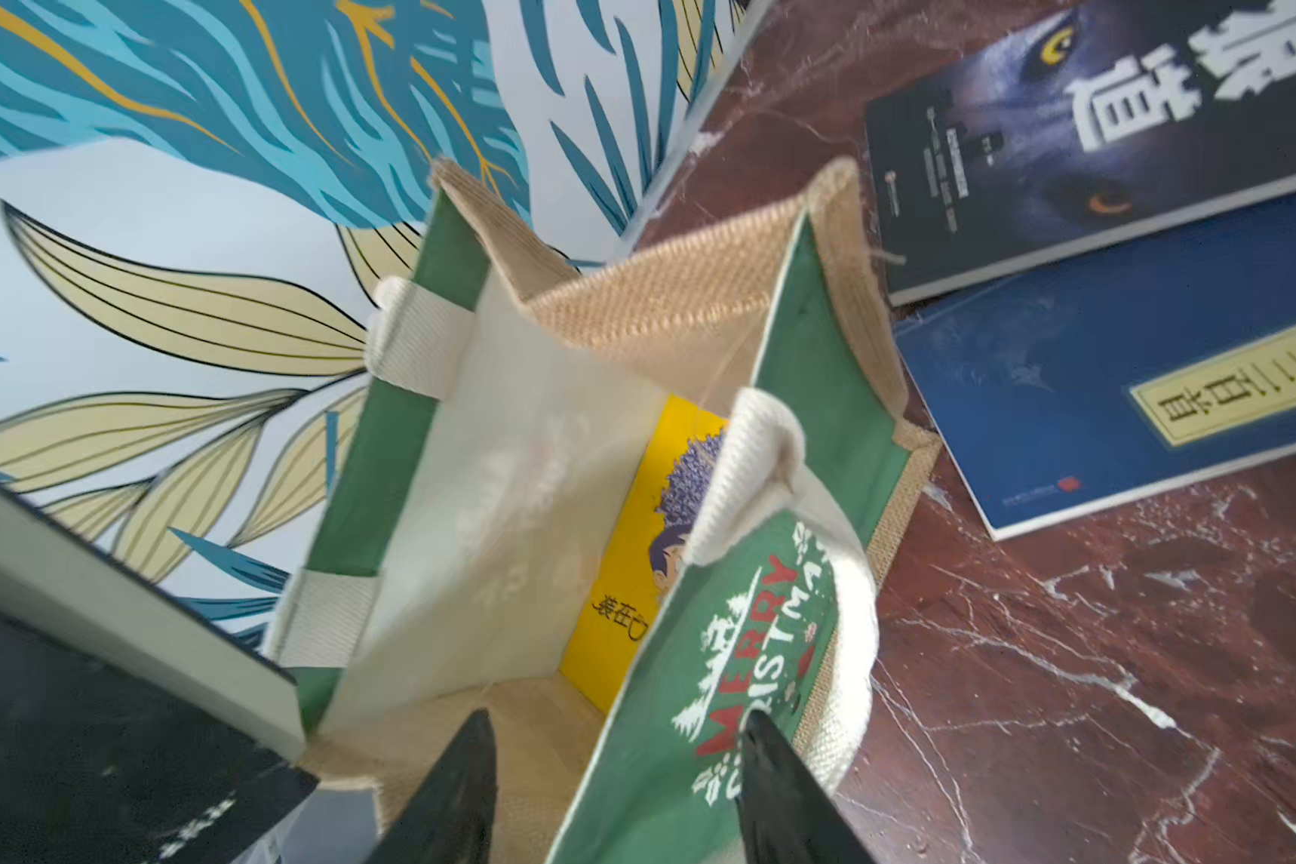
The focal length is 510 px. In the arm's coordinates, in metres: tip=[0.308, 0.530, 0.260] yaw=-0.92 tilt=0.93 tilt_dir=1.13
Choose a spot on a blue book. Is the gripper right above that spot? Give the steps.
Blue book: at (1135, 369)
Spot straight below the gripper: (839, 665)
Offset right in the image ≈ 0.152 m
Offset up in the image ≈ 0.129 m
Image right, in the arm's axes = (cos(yaw), sin(yaw)) = (cos(-0.92), sin(-0.92)) = (0.606, -0.796)
Image up, in the arm's axes = (-sin(yaw), cos(yaw)) = (0.796, 0.606)
Move = offset right * image right + offset up * image up = 0.152 * (0.606, -0.796) + 0.129 * (0.796, 0.606) = (0.195, -0.043) m
New position = tip + move = (0.308, 0.530) + (0.195, -0.043) = (0.503, 0.487) m
Distance to move = sqrt(0.195^2 + (-0.043)^2) = 0.200 m
Lined up (within 0.02 m)? 0.200 >= 0.02, so no
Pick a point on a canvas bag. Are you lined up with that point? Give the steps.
Canvas bag: at (396, 576)
Spot straight below the gripper: (839, 665)
Offset right in the image ≈ -0.154 m
Offset up in the image ≈ 0.038 m
Image right, in the arm's axes = (cos(yaw), sin(yaw)) = (cos(-0.92), sin(-0.92)) = (0.606, -0.796)
Image up, in the arm's axes = (-sin(yaw), cos(yaw)) = (0.796, 0.606)
Move = offset right * image right + offset up * image up = -0.154 * (0.606, -0.796) + 0.038 * (0.796, 0.606) = (-0.063, 0.146) m
New position = tip + move = (0.308, 0.530) + (-0.063, 0.146) = (0.245, 0.676) m
Distance to move = sqrt((-0.063)^2 + 0.146^2) = 0.159 m
Lined up (within 0.02 m)? 0.159 >= 0.02, so no
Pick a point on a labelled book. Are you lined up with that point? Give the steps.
Labelled book: at (1135, 118)
Spot straight below the gripper: (839, 665)
Offset right in the image ≈ 0.179 m
Offset up in the image ≈ 0.250 m
Image right, in the arm's axes = (cos(yaw), sin(yaw)) = (cos(-0.92), sin(-0.92)) = (0.606, -0.796)
Image up, in the arm's axes = (-sin(yaw), cos(yaw)) = (0.796, 0.606)
Move = offset right * image right + offset up * image up = 0.179 * (0.606, -0.796) + 0.250 * (0.796, 0.606) = (0.307, 0.009) m
New position = tip + move = (0.308, 0.530) + (0.307, 0.009) = (0.615, 0.539) m
Distance to move = sqrt(0.307^2 + 0.009^2) = 0.307 m
Lined up (within 0.02 m)? 0.307 >= 0.02, so no
